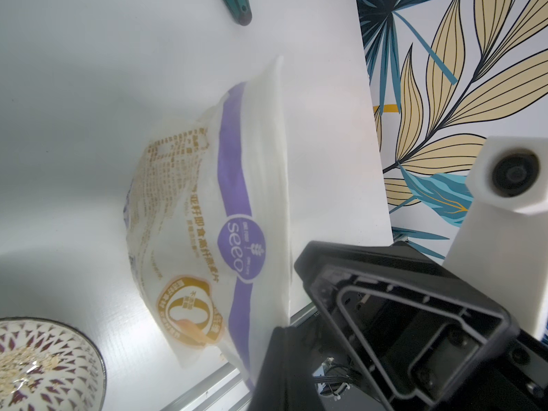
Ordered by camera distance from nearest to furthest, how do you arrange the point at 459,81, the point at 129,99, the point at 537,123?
the point at 129,99, the point at 537,123, the point at 459,81

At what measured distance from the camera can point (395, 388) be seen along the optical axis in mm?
96

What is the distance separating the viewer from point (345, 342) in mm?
96

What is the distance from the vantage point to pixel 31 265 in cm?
19.9

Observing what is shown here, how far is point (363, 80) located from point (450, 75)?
15.4 centimetres

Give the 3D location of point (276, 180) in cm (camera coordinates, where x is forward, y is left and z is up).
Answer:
(9.2, -0.1, 0.9)

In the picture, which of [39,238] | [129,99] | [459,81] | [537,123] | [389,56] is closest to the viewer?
[39,238]

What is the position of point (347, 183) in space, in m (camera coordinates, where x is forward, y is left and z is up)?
(0.439, -0.142, 0.040)

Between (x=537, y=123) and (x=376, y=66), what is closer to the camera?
(x=537, y=123)

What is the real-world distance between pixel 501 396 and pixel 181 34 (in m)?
0.377

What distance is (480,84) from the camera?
385mm

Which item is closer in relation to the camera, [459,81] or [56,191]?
[56,191]

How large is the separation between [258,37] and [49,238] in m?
0.330

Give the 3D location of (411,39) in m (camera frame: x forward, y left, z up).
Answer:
(0.451, -0.276, 0.310)

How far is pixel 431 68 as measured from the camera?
1.429 ft

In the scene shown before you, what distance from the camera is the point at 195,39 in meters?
0.283

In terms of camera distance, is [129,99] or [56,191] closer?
[56,191]

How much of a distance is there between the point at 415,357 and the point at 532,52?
485mm

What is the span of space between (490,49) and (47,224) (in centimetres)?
62.5

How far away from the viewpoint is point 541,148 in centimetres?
10.0

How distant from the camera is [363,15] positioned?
0.516 metres

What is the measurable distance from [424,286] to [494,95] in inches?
18.30

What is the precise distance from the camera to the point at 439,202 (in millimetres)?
483
